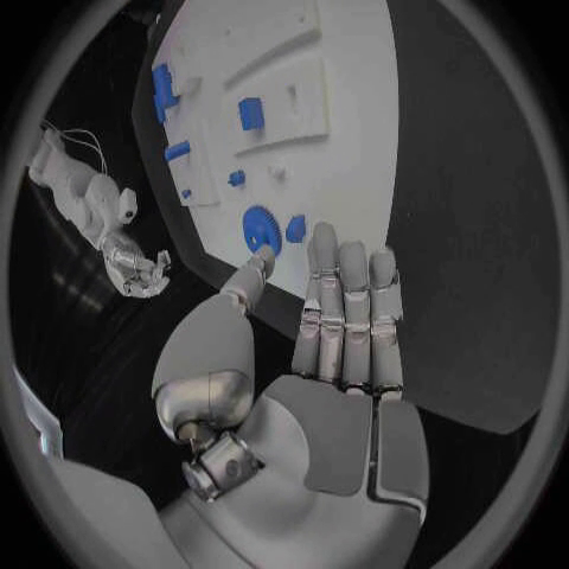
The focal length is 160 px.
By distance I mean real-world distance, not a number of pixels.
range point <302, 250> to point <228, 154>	13.3 cm.
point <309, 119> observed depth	9.5 cm.
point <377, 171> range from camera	9.5 cm.
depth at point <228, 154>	16.4 cm.
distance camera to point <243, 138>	13.5 cm.
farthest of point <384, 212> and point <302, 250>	Point <302, 250>.
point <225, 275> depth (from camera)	36.4 cm.
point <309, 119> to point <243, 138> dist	7.7 cm.
